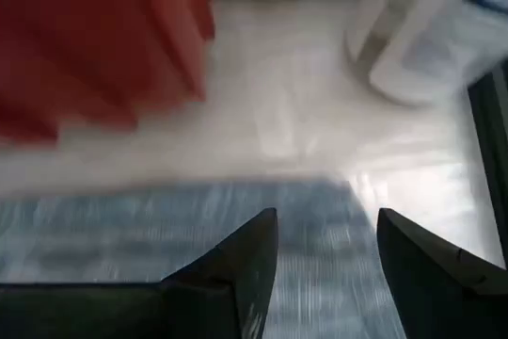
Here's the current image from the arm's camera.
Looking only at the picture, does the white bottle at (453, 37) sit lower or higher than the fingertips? higher
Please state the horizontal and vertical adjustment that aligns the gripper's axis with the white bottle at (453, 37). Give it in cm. 4.5 right and 6.2 up
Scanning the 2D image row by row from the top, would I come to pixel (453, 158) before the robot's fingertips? yes
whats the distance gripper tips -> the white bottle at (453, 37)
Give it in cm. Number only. 8.0
